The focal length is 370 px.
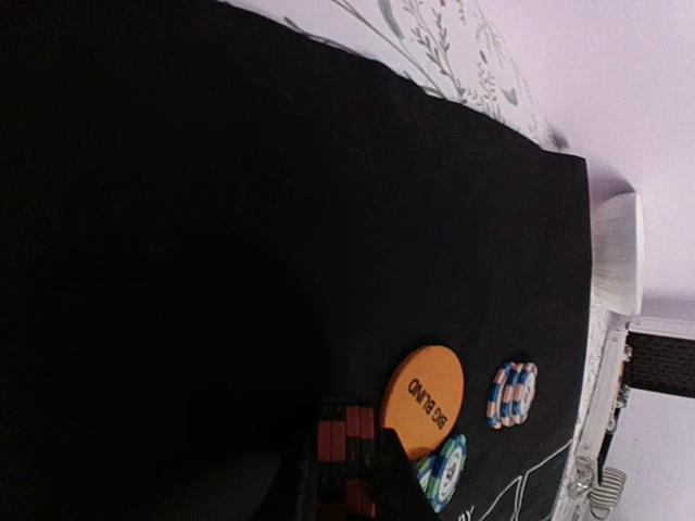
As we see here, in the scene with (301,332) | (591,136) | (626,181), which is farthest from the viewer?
(626,181)

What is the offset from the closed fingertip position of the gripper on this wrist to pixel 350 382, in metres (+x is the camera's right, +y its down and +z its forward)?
(0.002, -0.011, 0.021)

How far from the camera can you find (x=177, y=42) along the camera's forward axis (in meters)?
0.076

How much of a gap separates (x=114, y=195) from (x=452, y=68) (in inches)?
6.29

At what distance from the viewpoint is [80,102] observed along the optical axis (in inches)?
2.43

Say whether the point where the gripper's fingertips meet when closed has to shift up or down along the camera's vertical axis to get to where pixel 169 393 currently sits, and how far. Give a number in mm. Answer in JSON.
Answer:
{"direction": "up", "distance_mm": 19}

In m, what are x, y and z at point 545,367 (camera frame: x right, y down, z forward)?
(0.142, 0.078, 0.225)

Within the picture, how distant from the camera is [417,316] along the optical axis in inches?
5.35

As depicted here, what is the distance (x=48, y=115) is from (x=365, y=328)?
107mm

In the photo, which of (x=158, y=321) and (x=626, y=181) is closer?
(x=158, y=321)

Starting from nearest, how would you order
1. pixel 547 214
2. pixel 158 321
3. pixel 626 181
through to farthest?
pixel 158 321, pixel 547 214, pixel 626 181

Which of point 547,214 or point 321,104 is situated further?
point 547,214

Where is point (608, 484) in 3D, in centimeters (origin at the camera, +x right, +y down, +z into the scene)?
(57.5, 49.5, 55.1)

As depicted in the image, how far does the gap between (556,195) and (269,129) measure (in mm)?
219

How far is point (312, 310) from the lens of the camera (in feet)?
0.344

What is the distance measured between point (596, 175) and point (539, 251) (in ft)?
0.516

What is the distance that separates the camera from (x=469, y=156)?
0.161 metres

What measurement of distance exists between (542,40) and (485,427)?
0.810 feet

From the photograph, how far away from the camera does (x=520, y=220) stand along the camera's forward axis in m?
0.195

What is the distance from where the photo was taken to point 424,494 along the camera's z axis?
6.1cm

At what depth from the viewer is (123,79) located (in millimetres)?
68

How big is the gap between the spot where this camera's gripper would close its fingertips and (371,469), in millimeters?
24

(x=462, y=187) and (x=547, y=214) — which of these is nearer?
(x=462, y=187)

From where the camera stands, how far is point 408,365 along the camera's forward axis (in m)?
0.130

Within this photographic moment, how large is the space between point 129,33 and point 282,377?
98mm

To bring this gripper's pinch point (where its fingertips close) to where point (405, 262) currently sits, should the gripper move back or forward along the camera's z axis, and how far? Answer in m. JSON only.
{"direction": "forward", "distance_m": 0.038}

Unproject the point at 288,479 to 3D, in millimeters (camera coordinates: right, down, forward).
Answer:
(-11, 46, 66)
